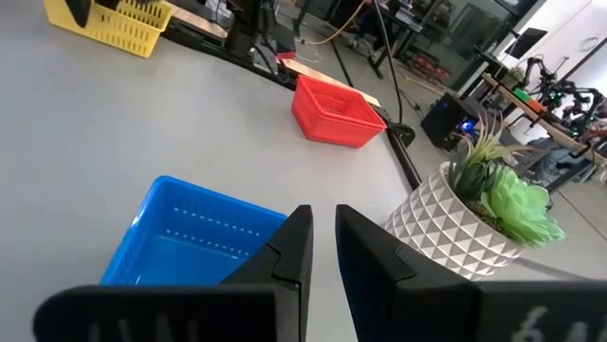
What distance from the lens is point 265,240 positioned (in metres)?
0.268

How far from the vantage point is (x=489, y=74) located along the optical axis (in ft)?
11.265

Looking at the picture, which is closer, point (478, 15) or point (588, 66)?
point (588, 66)

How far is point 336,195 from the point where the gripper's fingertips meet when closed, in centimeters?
33.3

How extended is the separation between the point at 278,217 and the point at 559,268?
2916mm

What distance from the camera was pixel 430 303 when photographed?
0.157 feet

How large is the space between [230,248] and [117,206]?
108 millimetres

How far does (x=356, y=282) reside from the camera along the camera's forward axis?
8.3 cm

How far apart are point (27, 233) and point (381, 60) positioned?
16.228 feet

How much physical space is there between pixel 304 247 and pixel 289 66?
0.650 meters

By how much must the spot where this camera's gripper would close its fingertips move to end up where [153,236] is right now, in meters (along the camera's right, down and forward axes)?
(-0.131, 0.035, 0.140)

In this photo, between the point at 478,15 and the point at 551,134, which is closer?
the point at 551,134

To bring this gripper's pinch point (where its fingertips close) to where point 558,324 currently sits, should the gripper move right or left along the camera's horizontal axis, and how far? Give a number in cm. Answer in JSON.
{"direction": "right", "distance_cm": 2.0}

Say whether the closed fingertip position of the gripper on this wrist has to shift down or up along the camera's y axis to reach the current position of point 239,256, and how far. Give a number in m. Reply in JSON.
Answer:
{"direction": "down", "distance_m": 0.058}

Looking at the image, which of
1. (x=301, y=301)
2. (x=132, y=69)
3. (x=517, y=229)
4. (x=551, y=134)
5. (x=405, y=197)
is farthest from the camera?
(x=551, y=134)

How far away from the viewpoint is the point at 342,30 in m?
4.486

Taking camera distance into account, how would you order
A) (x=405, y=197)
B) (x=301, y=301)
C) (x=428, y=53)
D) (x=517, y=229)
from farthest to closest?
(x=428, y=53), (x=405, y=197), (x=517, y=229), (x=301, y=301)

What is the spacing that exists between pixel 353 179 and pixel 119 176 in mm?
322

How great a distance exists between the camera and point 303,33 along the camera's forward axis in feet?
13.254

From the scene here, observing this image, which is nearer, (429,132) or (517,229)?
(517,229)

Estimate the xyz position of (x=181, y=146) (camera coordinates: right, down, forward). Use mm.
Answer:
(-141, -27, 363)

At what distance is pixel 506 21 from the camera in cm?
406.3

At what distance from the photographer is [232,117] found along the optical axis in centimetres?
45.6

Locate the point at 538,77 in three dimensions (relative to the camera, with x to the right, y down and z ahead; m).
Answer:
(2.585, -1.008, 3.342)

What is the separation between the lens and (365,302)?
0.076 m

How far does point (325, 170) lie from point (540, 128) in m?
3.784

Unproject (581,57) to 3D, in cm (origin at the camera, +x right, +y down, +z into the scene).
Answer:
(311.2, -124.5, 340.2)
